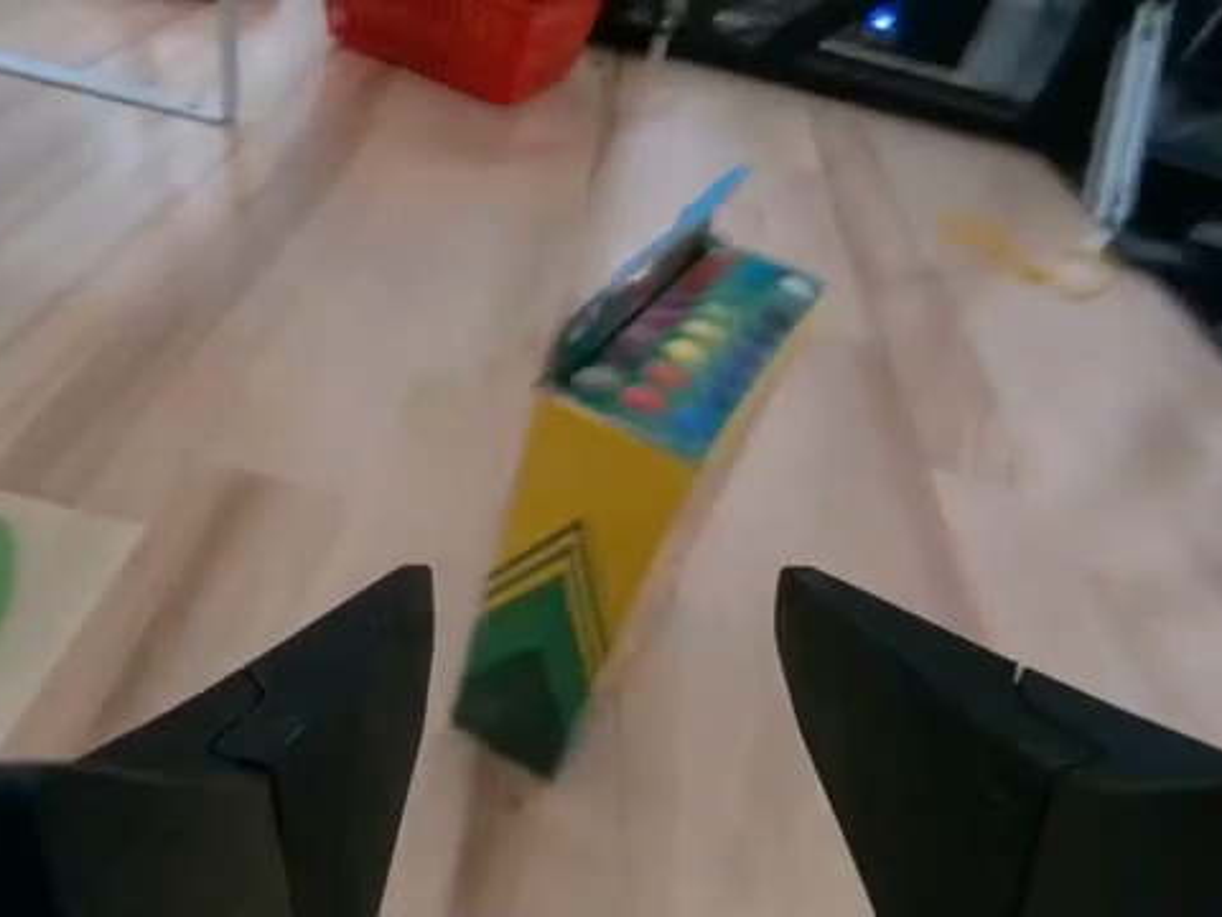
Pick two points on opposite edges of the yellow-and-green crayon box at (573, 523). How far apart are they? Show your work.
Physical size ≈ 11.4 cm
Opposite edges: (460, 724), (730, 247)
Size in pixels = √((730 - 460)² + (724 - 247)²) = 548 px
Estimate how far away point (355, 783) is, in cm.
7.5
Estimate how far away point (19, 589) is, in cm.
19.0
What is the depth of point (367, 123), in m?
0.422
